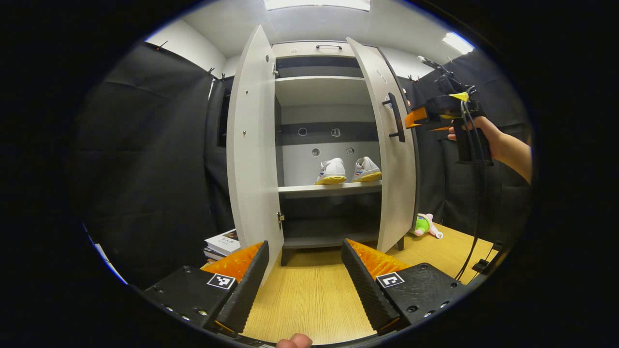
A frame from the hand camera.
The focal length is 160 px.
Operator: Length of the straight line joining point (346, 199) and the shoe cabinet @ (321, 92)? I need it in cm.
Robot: ~53.7 cm
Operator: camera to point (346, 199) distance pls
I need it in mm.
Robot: Point (346, 199) sits about 649 mm away.
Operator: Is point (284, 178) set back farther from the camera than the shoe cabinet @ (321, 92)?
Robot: yes
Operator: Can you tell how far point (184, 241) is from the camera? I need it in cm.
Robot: Estimated at 57.5 cm.
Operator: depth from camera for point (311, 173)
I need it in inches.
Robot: It's 28.5 in away.
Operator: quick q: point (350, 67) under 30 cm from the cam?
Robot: no
